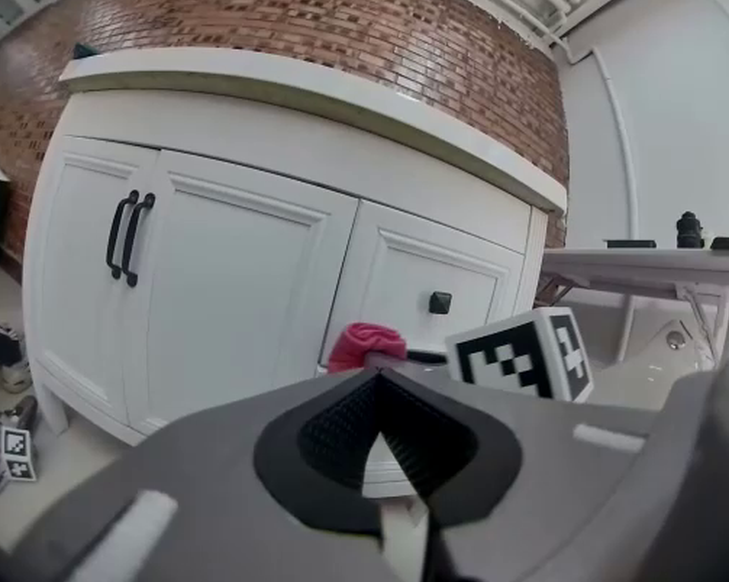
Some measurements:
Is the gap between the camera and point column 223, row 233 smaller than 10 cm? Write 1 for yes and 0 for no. 0
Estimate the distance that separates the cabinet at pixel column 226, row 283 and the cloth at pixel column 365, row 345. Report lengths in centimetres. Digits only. 18.4
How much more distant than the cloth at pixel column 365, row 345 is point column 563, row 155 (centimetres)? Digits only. 64.3
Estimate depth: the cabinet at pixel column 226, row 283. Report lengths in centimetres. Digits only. 24.7
